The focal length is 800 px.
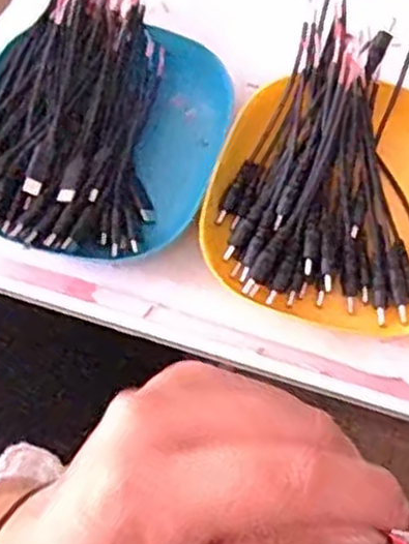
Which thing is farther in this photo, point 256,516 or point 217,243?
point 217,243

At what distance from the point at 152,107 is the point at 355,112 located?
11.5 cm

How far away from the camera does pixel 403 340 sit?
40.4cm

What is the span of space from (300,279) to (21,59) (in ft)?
0.63

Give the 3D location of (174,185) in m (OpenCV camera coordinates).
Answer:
(-0.016, -0.047, 0.445)

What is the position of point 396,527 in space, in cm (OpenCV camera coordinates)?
(5.2, 6.9, 21.3)

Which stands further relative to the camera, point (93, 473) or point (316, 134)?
point (316, 134)

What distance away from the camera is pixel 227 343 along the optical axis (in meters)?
0.42

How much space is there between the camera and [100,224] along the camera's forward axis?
1.383ft

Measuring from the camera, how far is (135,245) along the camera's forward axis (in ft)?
1.40

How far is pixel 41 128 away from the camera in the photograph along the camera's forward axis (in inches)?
16.89

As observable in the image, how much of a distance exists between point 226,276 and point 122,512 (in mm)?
219

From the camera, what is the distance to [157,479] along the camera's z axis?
198mm

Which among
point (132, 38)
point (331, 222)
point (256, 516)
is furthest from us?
point (132, 38)

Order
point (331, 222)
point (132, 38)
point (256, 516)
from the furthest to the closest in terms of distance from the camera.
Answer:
1. point (132, 38)
2. point (331, 222)
3. point (256, 516)

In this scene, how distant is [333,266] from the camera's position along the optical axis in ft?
1.32

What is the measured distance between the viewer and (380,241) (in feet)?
1.34

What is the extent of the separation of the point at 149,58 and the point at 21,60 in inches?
2.70

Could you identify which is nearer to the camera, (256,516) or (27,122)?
(256,516)

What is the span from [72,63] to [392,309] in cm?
21.4

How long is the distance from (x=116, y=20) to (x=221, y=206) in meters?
0.12

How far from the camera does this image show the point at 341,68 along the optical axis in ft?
1.35

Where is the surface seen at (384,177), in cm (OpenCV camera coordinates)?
(9.5, -5.0, 41.5)
